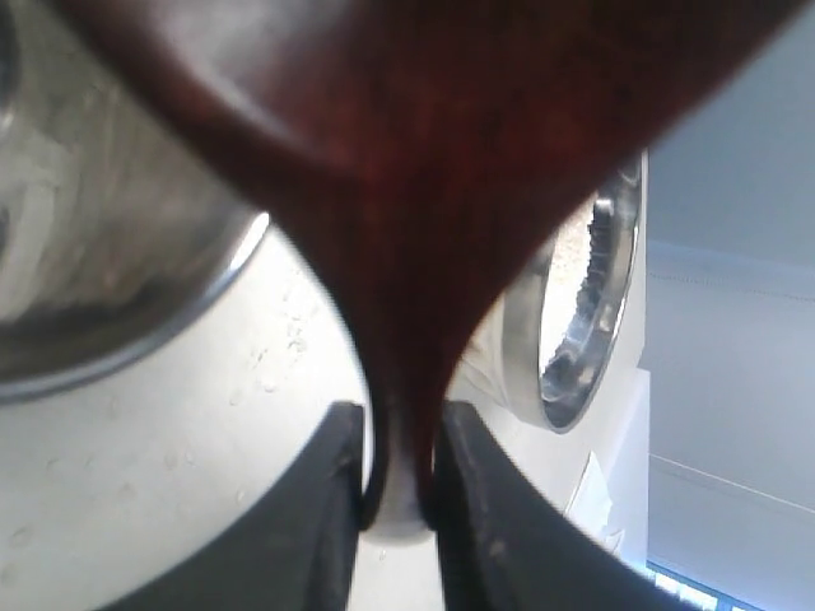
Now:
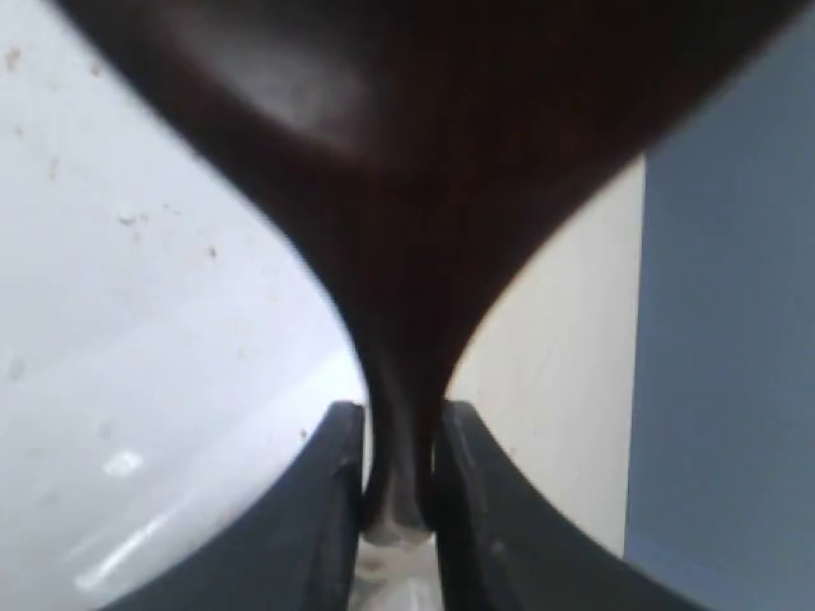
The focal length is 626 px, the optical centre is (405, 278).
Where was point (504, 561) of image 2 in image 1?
on the gripper
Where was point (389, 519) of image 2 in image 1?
moved
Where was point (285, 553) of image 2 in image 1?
on the gripper
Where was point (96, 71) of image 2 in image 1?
out of view
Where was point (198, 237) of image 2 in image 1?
out of view
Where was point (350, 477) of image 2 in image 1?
on the gripper
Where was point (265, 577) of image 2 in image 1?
on the gripper
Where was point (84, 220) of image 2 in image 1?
out of view
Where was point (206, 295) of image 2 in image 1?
out of view
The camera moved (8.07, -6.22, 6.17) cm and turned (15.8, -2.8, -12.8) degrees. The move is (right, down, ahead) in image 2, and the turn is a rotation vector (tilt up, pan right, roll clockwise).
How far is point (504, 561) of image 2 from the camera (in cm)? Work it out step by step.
Same point in image 1: it moves with the camera, so can't triangulate
Depth ≈ 6.8 cm
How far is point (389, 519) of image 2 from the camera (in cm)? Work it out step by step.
Same point in image 1: it moved, so can't triangulate
Depth ≈ 11.0 cm
